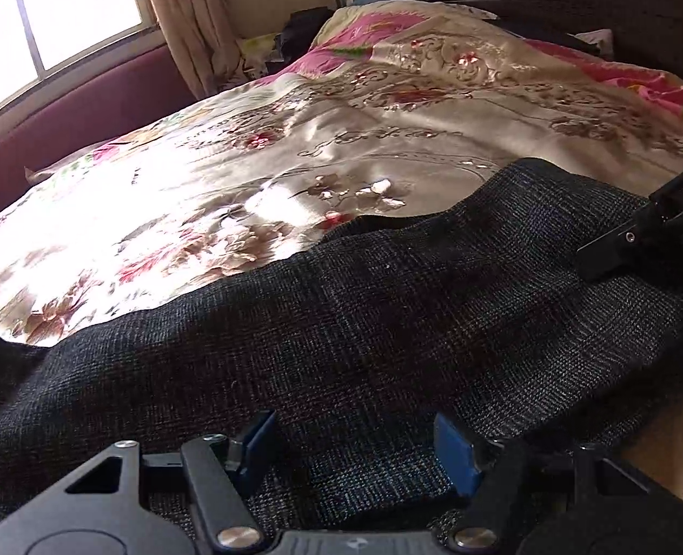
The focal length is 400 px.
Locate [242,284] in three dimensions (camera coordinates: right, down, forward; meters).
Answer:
(-0.050, 0.003, 0.200)

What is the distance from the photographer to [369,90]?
700mm

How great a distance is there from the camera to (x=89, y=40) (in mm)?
1715

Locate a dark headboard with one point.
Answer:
(597, 8)

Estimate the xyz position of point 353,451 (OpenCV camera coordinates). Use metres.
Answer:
(0.004, 0.064, 0.141)

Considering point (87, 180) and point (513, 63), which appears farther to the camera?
point (87, 180)

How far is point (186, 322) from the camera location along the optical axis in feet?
0.59

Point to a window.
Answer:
[29, 14]

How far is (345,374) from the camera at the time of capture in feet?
0.54

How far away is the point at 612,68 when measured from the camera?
1.679ft

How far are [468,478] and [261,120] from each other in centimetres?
70.7

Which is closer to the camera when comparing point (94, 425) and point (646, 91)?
point (94, 425)

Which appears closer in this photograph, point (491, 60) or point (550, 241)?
point (550, 241)

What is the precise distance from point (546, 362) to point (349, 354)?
89mm

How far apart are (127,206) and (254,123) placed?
28.6 cm

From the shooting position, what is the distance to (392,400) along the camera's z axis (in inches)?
6.09

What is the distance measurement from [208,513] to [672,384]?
0.20 metres

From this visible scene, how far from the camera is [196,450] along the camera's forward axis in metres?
0.09

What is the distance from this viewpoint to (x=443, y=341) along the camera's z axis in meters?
0.17
